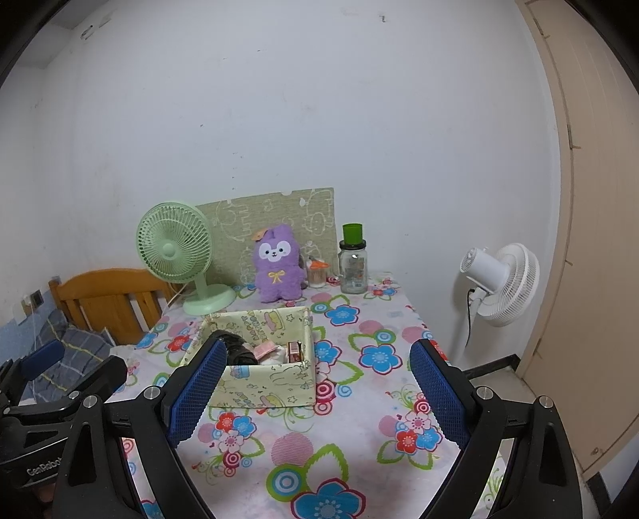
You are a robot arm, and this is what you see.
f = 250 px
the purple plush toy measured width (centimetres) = 12.7
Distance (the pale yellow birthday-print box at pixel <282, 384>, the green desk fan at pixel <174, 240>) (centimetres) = 42.0
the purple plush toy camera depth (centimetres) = 67.2
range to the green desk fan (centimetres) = 51.0
